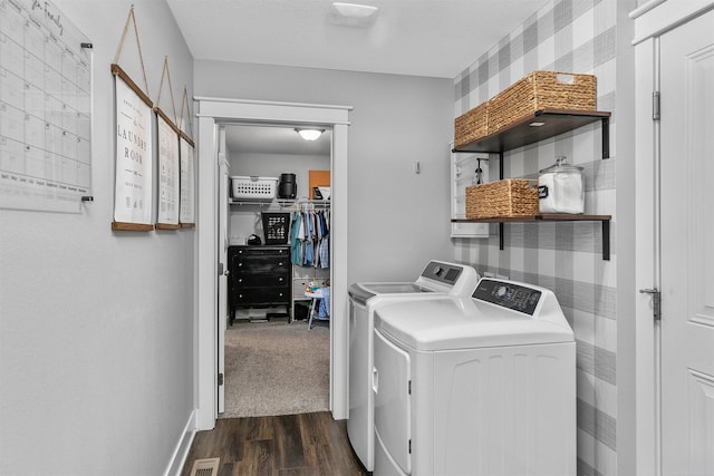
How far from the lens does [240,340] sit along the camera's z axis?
15.7 ft

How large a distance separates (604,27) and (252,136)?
13.3 ft

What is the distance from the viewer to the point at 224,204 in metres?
2.90

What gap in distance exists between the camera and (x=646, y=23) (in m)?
1.58

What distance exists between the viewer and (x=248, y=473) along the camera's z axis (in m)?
2.17

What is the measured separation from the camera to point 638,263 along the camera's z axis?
1.62m

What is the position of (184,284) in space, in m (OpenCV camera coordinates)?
(-0.97, 0.26, 2.36)

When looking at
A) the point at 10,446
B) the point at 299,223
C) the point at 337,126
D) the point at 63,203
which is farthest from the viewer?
the point at 299,223

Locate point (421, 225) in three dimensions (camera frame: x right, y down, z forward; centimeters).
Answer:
(44, -9, 291)

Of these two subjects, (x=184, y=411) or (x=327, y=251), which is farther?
(x=327, y=251)

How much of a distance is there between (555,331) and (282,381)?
2393mm

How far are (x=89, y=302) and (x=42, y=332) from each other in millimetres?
239

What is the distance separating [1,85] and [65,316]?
55 cm

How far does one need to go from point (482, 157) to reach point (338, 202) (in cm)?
95

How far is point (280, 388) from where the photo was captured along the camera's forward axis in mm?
3289

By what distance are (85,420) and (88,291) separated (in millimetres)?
354

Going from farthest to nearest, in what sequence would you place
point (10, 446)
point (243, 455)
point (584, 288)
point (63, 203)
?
point (243, 455)
point (584, 288)
point (63, 203)
point (10, 446)

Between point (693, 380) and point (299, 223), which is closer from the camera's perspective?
point (693, 380)

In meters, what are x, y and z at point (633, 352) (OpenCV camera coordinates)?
(1.07, 0.45, 1.63)

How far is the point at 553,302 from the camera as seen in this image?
1774 millimetres

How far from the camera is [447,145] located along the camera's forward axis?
2.95m

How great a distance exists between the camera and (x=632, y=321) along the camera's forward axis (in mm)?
1623

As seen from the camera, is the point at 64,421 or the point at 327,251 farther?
the point at 327,251
